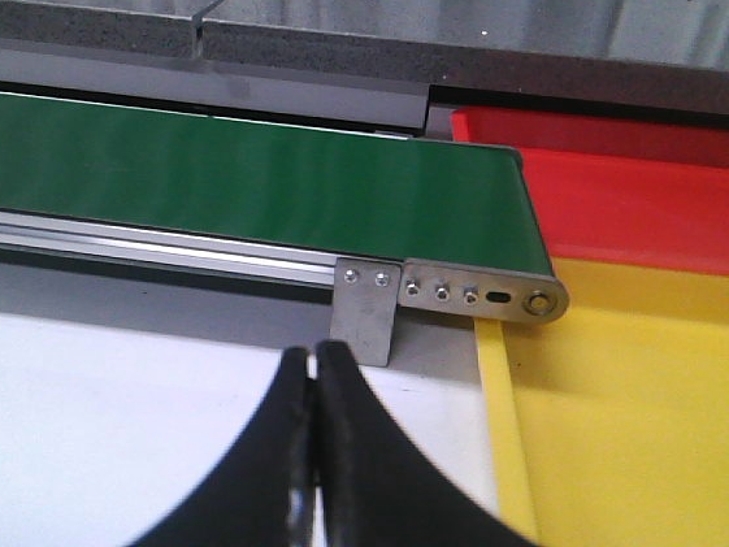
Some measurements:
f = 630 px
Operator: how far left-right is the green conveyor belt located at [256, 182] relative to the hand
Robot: Looks like 3.3 centimeters left.
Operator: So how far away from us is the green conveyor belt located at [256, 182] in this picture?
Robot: Estimated at 37.9 centimeters.
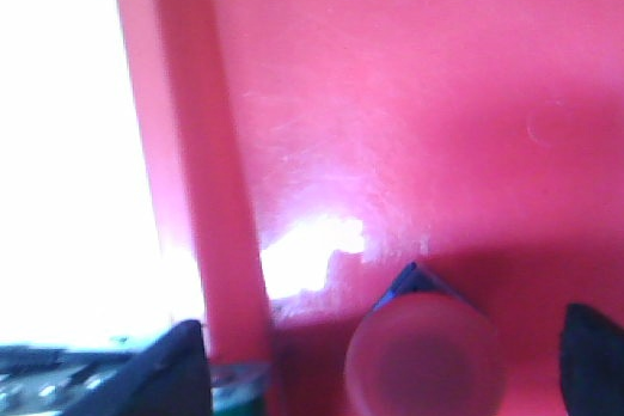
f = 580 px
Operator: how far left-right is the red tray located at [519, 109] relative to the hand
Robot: Looks like 4.9 centimeters right.
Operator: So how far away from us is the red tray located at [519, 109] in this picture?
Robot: Estimated at 21.1 centimeters.
